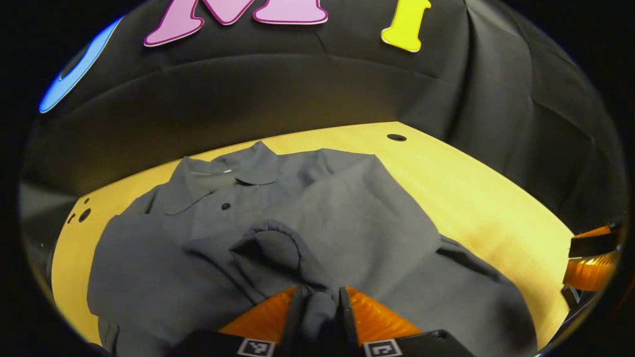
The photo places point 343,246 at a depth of 196 mm.
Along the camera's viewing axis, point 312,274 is 143 mm out.
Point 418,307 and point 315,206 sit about 171 mm from each other.
